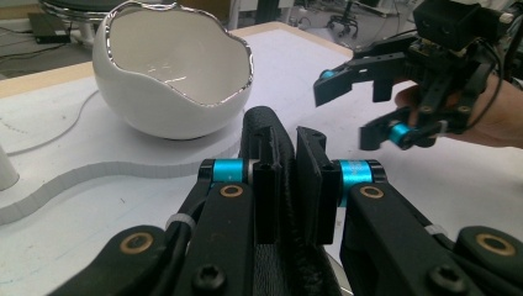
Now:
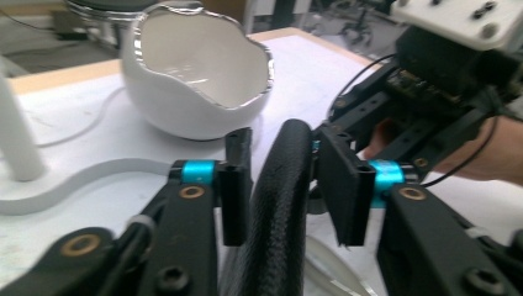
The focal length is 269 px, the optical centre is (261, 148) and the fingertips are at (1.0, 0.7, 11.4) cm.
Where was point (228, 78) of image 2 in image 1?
[208, 75]
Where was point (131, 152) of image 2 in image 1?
[109, 155]
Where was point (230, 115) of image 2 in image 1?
[209, 112]
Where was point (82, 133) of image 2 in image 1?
[57, 138]
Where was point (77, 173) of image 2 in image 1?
[52, 180]
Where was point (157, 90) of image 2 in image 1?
[132, 90]
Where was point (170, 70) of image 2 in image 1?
[146, 69]
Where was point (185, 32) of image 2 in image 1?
[160, 29]
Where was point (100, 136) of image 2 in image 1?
[76, 140]
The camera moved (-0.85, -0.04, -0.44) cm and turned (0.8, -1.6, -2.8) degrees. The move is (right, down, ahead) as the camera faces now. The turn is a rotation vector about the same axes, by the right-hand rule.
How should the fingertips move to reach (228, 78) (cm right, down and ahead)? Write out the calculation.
Match in image 1: (208, 75)
Lens distortion: small
With the camera's turn undone = (208, 75) rotated by (-0.8, 1.6, 2.8) degrees = (219, 77)
Shift in x = 219 - 228 = -9 px, too small to triangulate
Depth by eye: about 28.9 cm
Right of the camera = (x - centre x) * depth / focal length = (228 - 261) * 28.9 / 269 = -3.5 cm
Down from the camera = (y - centre y) * depth / focal length = (78 - 148) * 28.9 / 269 = -7.5 cm
Offset = (right, down, depth) - fingertips = (-3.5, -7.5, 28.9) - (1.0, 0.7, 11.4) = (-4.5, -8.2, 17.5) cm
Between the fingers? no
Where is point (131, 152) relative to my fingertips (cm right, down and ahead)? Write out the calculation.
Match in image 1: (109, 155)
Lens distortion: small
With the camera's turn undone = (109, 155) rotated by (-0.8, 1.6, 2.8) degrees = (118, 151)
Shift in x = 118 - 131 = -13 px
Pixels from centre = 118 - 261 = -143 px
Depth = (focal length * move right - pixels from centre * move ahead) / shift = (269 * (-0.85) - (-143) * (-0.44)) / (-13) = (-228.65 - 62.92) / (-13) = -291.57 / (-13) = 22.4 cm
Right of the camera = (x - centre x) * depth / focal length = (131 - 261) * 22.4 / 269 = -10.8 cm
Down from the camera = (y - centre y) * depth / focal length = (152 - 148) * 22.4 / 269 = 0.3 cm
Offset = (right, down, depth) - fingertips = (-10.8, 0.3, 22.4) - (1.0, 0.7, 11.4) = (-11.8, -0.4, 11.0) cm
Between the fingers? no
